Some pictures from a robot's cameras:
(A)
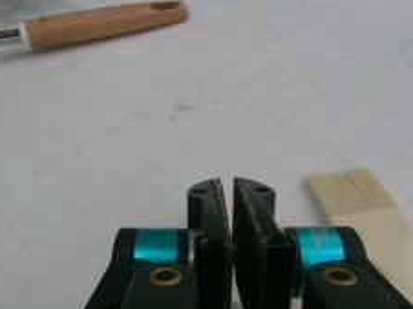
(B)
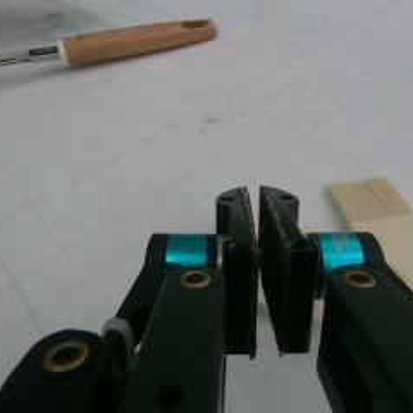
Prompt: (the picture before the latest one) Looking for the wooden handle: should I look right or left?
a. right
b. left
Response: b. left

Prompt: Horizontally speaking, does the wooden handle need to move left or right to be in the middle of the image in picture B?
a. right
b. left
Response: a. right

